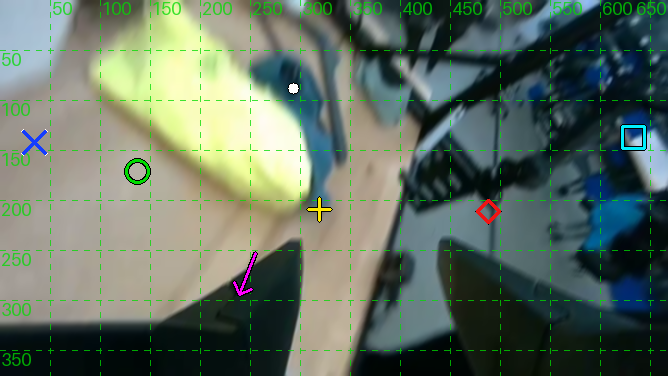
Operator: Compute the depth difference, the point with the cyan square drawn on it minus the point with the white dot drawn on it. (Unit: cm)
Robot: 382.4 centimeters
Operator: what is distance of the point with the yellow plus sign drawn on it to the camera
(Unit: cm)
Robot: 50.5 centimeters
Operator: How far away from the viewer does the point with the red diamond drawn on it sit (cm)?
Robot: 321.6 centimeters
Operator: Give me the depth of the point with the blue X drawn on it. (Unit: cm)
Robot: 30.3 centimeters
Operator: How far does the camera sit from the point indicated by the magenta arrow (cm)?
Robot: 6.9 centimeters
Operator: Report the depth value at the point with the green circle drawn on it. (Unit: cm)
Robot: 35.4 centimeters
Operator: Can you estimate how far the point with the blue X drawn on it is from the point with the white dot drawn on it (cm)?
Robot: 31.2 centimeters
